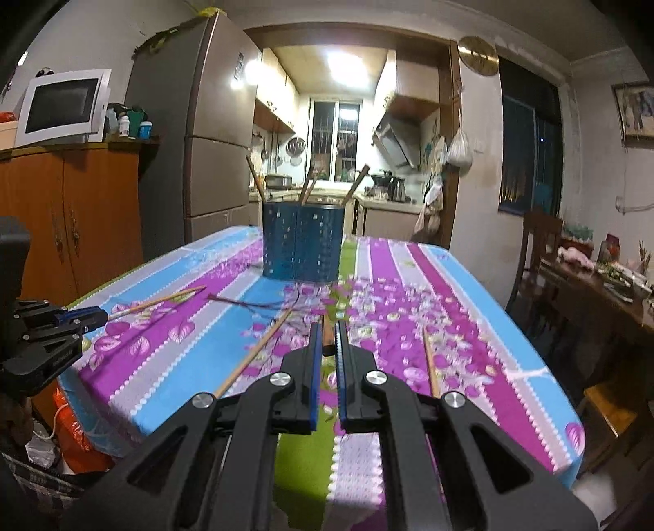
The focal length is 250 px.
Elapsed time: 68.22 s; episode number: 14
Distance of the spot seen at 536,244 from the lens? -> about 1442 millimeters
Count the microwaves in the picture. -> One microwave
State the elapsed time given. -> 68.22 s
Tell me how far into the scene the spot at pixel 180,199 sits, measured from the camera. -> about 918 millimeters
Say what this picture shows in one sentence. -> A gripper reaches over a table with a colorful floral striped cloth, where thin wooden sticks lie around a blue perforated holder.
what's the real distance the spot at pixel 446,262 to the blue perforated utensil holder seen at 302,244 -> about 429 millimeters
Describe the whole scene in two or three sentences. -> A table covered with a bright striped floral cloth stands in a home, with a blue holder and several scattered sticks on it and black gripper jaws in front. Behind it are a tall grey refrigerator, a white microwave on a wooden cabinet, and an opening into a lit kitchen with a window. On the right, a dark wooden table with items on it stands near the wall.
